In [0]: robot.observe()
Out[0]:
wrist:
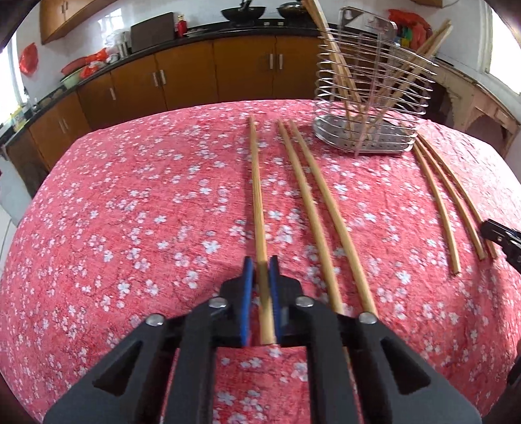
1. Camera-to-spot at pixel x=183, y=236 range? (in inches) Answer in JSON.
{"estimate_in": 5.7}
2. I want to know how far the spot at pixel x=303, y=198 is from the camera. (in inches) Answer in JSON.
{"estimate_in": 6.4}
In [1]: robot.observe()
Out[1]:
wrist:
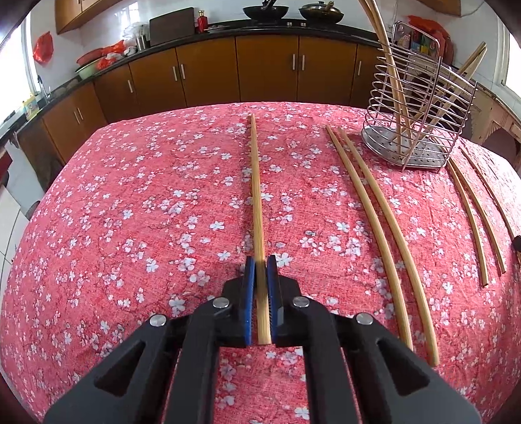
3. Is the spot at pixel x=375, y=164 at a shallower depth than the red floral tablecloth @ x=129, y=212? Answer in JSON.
{"estimate": false}
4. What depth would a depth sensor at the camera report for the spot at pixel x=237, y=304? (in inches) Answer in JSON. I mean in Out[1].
{"estimate_in": 3.2}
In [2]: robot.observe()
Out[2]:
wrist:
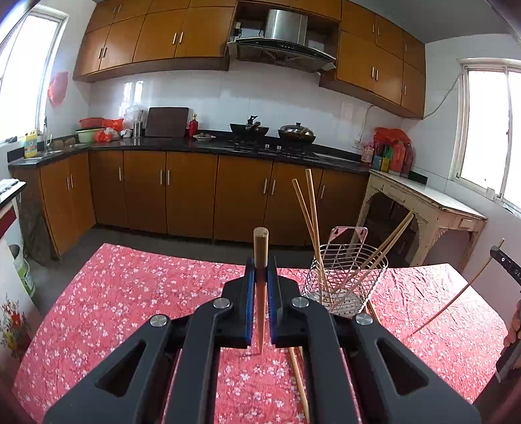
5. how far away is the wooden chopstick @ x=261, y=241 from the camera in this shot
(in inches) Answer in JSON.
{"estimate_in": 4.0}
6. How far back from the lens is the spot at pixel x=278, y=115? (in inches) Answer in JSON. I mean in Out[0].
{"estimate_in": 10.4}
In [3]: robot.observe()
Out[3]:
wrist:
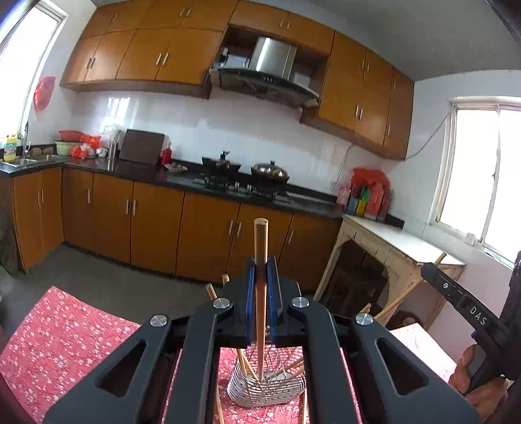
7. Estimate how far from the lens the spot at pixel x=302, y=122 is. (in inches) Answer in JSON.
{"estimate_in": 69.4}
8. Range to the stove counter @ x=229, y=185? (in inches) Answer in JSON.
{"estimate_in": 58.7}
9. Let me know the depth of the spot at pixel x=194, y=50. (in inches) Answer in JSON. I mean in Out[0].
{"estimate_in": 35.2}
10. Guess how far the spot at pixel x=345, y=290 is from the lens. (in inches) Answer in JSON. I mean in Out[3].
{"estimate_in": 53.4}
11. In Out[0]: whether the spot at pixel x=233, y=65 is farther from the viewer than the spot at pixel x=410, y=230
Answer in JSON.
{"estimate": true}
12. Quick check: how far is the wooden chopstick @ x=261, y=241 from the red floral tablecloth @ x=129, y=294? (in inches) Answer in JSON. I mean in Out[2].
{"estimate_in": 13.8}
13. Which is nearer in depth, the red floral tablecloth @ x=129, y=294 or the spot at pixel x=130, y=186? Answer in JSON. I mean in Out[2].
{"estimate": "red floral tablecloth @ x=129, y=294"}
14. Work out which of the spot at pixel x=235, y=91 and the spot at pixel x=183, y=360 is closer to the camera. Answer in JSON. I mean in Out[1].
{"estimate": "spot at pixel x=183, y=360"}
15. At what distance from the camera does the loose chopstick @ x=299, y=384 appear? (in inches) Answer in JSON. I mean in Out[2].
{"estimate_in": 8.2}
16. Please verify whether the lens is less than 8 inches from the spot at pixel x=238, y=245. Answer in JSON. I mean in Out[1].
{"estimate": true}
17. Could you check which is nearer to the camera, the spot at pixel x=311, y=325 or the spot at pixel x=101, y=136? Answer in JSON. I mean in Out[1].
{"estimate": "spot at pixel x=311, y=325"}
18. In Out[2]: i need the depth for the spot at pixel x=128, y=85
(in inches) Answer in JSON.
{"estimate_in": 57.9}
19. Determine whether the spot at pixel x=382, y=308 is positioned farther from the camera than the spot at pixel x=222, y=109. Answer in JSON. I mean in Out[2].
{"estimate": false}
